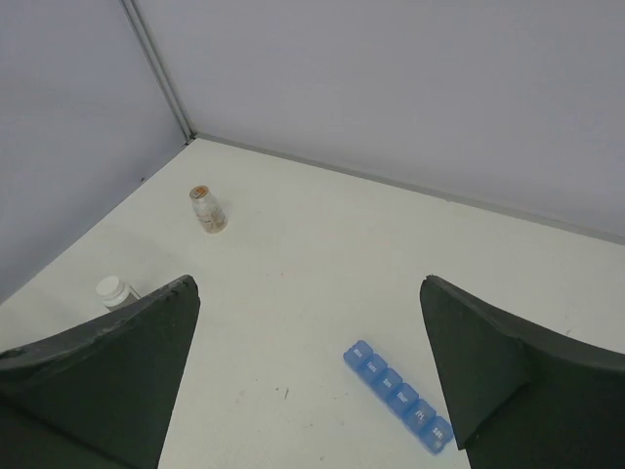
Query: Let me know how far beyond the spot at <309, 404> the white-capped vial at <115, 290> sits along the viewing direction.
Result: ~8.3cm.
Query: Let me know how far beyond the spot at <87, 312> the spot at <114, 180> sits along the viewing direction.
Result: ~26.7cm.
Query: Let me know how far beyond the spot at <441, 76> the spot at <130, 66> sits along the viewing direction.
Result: ~29.5cm.
